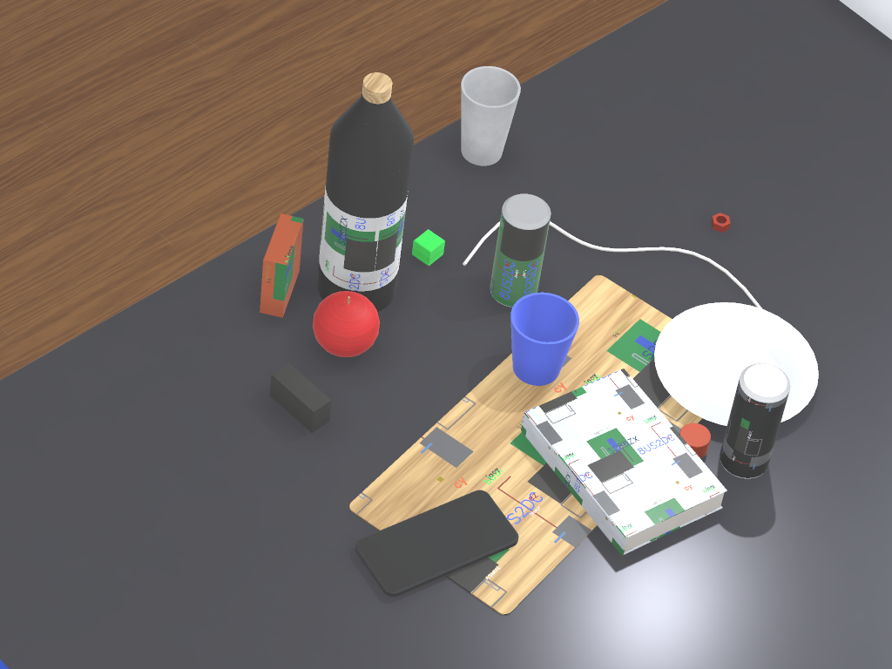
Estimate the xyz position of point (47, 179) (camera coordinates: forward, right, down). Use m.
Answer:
(4.086, -0.564, -0.219)

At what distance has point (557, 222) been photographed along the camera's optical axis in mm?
3288

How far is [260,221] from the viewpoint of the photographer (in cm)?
407.1

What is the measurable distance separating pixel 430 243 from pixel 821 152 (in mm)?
511

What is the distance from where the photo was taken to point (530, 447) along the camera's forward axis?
3063 mm

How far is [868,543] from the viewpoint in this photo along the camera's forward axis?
3.02 m

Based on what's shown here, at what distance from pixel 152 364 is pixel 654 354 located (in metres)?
0.54

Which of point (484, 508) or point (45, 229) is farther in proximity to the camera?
point (45, 229)

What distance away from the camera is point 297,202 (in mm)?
4102

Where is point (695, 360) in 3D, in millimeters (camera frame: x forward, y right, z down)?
(3161, 273, 28)

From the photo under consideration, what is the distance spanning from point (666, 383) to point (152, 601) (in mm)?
617

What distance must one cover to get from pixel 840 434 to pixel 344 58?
1.42 m

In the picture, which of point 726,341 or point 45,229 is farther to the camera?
point 45,229

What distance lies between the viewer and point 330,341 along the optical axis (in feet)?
10.12

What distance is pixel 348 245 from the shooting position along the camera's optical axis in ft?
10.12

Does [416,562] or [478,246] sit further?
[478,246]

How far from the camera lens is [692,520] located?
3.02 metres
